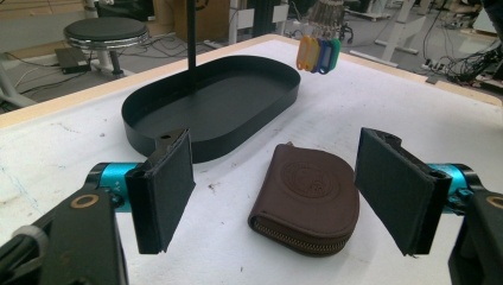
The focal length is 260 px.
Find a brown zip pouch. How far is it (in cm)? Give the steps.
Position in the image: (306, 208)
Endpoints: (263, 182), (356, 219)
Size in the image = √((356 - 263)² + (219 - 182)²) = 100 px
Physical size ≈ 8.3 cm
Depth = focal length × physical size / size in the image = 260 × 8.3 / 100 = 21.6 cm
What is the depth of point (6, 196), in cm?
22.8
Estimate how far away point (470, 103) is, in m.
0.47
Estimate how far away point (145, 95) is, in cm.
34.8
